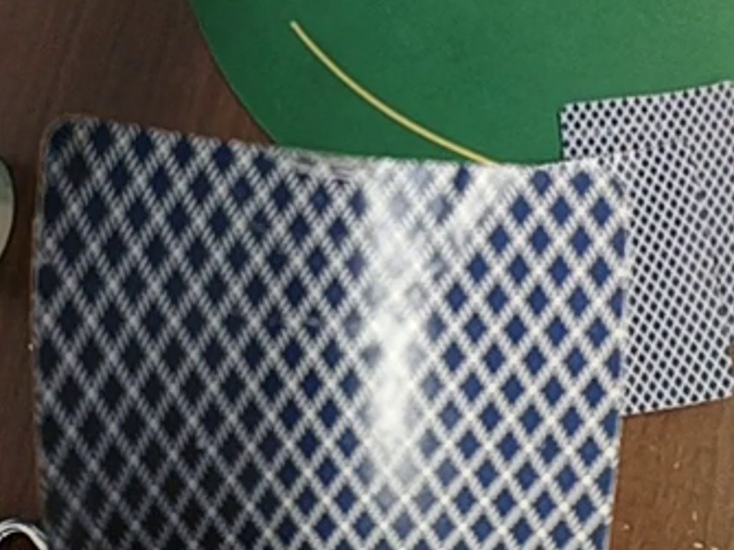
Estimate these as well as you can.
[request] How far away from the viewer does the spot at pixel (1, 415) sit? Give it in cm.
[reply] I'd estimate 32.5cm.
[request] Distance between the spot at pixel (1, 415) and the spot at pixel (174, 292) please
Give it in cm.
[reply] Around 31.3cm.
[request] Length of the straight line joining the spot at pixel (163, 288) and the spot at pixel (515, 233)? Give it in cm.
[reply] That's roughly 3.4cm.
